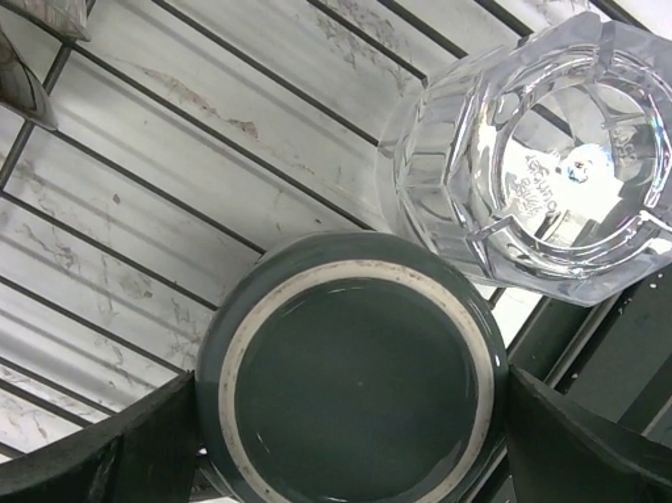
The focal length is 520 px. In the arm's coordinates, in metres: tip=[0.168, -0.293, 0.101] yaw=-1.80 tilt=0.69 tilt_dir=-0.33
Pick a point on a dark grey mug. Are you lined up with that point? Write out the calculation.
Dark grey mug: pixel (351, 371)
Where the gripper would land if lowered vertically: (355, 381)
Offset right in the image ~ -0.002 m
Offset up in the image ~ 0.011 m
Image right, in the arm's axes = (cos(yaw), sin(yaw)) = (cos(-1.80), sin(-1.80)) = (-0.227, -0.974)
Image up, in the arm's axes = (-sin(yaw), cos(yaw)) = (0.974, -0.227)
Move = offset right * image right + offset up * image up = -0.002 * (-0.227, -0.974) + 0.011 * (0.974, -0.227) = (0.011, -0.001) m
Goal = tip + move = (0.168, -0.293) + (0.011, -0.001) = (0.179, -0.294) m
Distance to move = sqrt(0.011**2 + (-0.001)**2) = 0.011 m
Lined up (within 0.02 m)? 0.011 < 0.02, so yes
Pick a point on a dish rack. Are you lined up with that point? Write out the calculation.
Dish rack: pixel (220, 124)
Where the gripper would land if lowered vertically: (355, 381)
Offset right in the image ~ -0.050 m
Offset up in the image ~ 0.086 m
Image right, in the arm's axes = (cos(yaw), sin(yaw)) = (cos(-1.80), sin(-1.80)) = (-0.227, -0.974)
Image up, in the arm's axes = (-sin(yaw), cos(yaw)) = (0.974, -0.227)
Move = offset right * image right + offset up * image up = -0.050 * (-0.227, -0.974) + 0.086 * (0.974, -0.227) = (0.095, 0.029) m
Goal = tip + move = (0.168, -0.293) + (0.095, 0.029) = (0.263, -0.264) m
Distance to move = sqrt(0.095**2 + 0.029**2) = 0.099 m
Lined up (within 0.02 m)? 0.099 >= 0.02, so no
